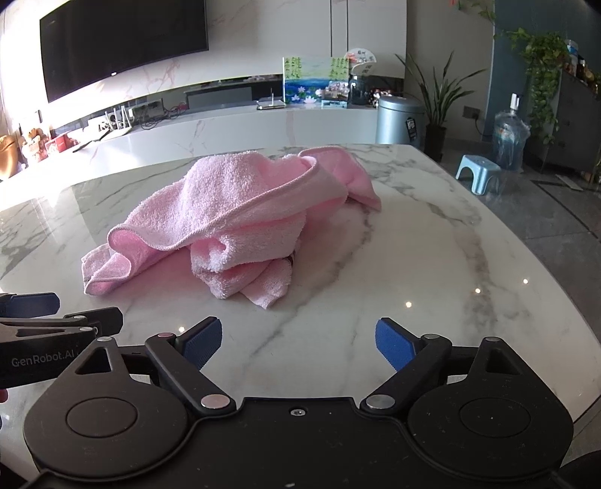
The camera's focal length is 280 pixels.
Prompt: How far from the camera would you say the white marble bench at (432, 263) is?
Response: Around 250 mm.

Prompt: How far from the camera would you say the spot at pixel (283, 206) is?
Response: Around 192 mm.

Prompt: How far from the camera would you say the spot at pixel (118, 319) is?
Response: Around 144 mm.

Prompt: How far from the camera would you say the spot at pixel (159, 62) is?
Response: Around 1176 mm.

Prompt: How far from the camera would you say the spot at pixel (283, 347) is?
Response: Around 187 mm.

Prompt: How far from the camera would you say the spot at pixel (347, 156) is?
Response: Around 290 mm.

